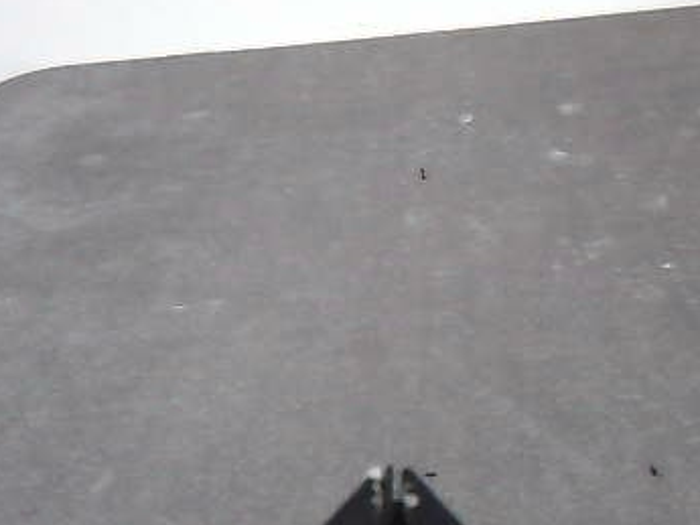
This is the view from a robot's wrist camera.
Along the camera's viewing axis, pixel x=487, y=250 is 17.2 in out.
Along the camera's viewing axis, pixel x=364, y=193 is 20.0 in out.
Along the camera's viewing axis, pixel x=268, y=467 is 12.7 in out.
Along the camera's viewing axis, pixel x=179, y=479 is 12.7 in out.
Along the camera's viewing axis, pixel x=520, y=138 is 21.6 in out.
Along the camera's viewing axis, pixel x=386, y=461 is 12.5 in out.
